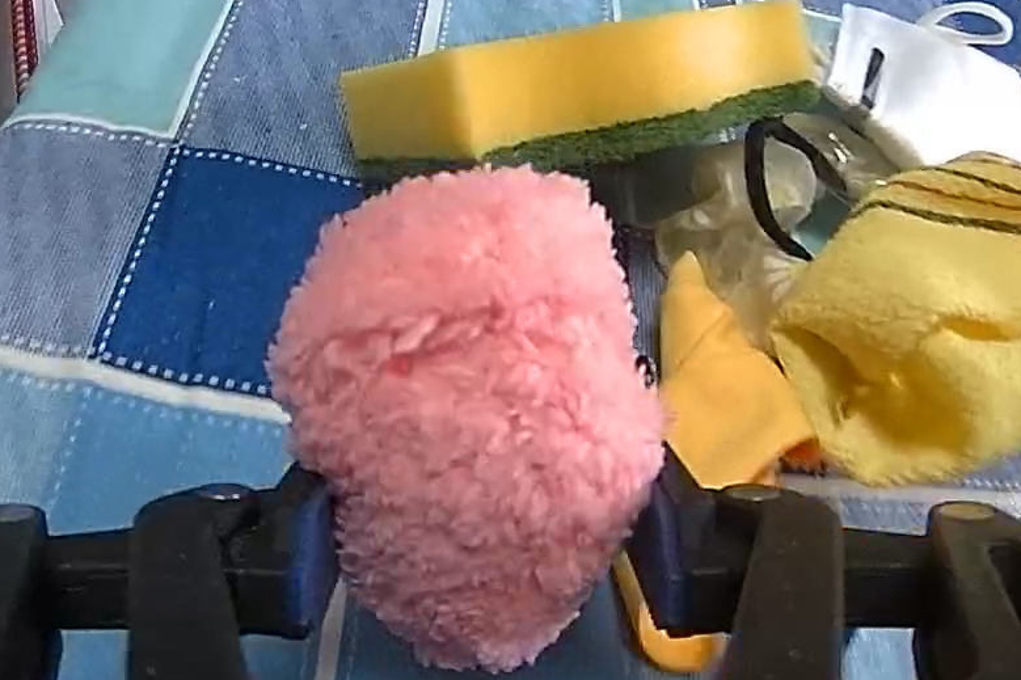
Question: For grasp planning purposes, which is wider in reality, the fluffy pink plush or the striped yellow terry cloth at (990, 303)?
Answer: the striped yellow terry cloth

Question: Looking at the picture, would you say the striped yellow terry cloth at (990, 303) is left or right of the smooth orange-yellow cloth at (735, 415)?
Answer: right

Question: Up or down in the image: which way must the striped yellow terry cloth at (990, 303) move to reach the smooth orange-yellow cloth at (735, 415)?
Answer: down

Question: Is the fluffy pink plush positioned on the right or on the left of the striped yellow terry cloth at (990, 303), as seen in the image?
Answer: left

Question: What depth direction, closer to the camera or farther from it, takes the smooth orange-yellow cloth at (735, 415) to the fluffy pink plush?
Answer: closer

